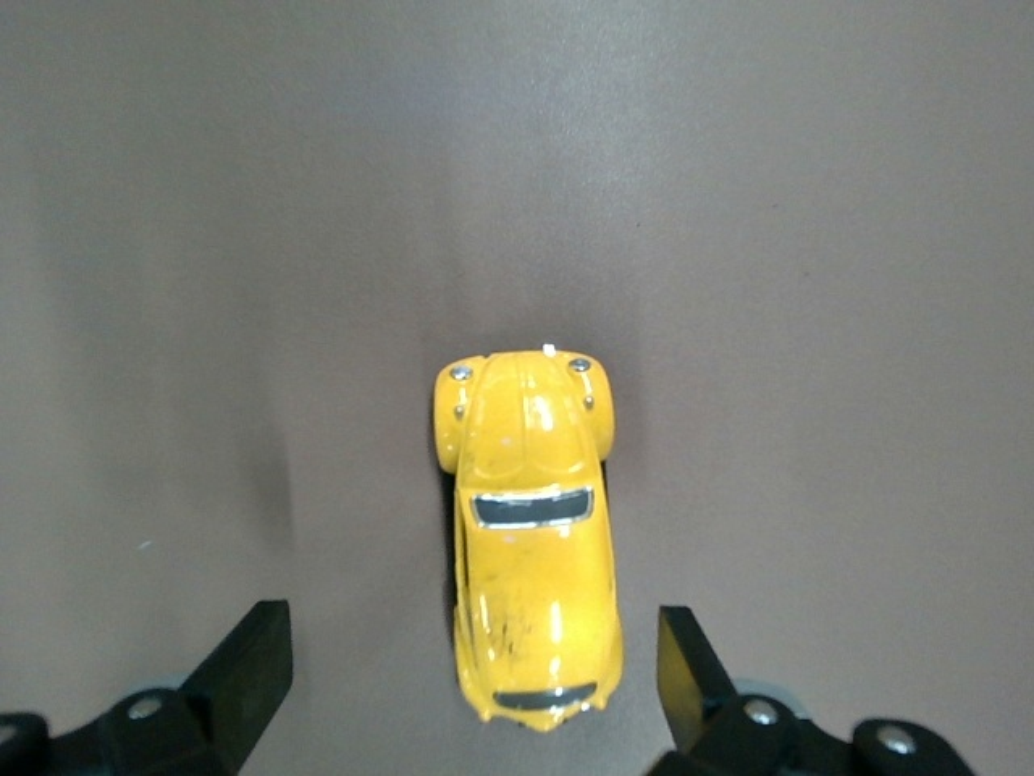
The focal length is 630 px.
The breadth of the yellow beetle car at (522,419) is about 4 centimeters.
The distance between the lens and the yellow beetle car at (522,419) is 15 centimeters.
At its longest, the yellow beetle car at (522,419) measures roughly 9 centimeters.
